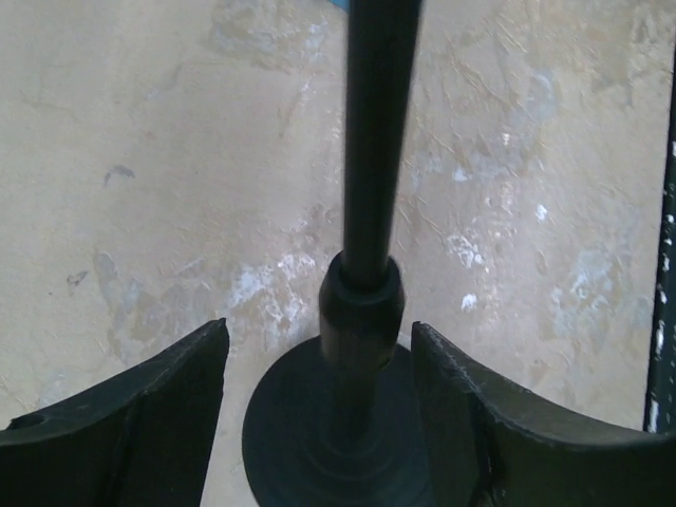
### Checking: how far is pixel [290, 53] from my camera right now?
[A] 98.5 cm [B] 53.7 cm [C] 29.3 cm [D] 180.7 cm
[C]

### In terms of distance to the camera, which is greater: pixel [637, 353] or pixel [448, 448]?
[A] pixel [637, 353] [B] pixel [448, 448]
[A]

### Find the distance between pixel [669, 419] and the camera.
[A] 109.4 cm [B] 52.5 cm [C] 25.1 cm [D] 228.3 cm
[C]

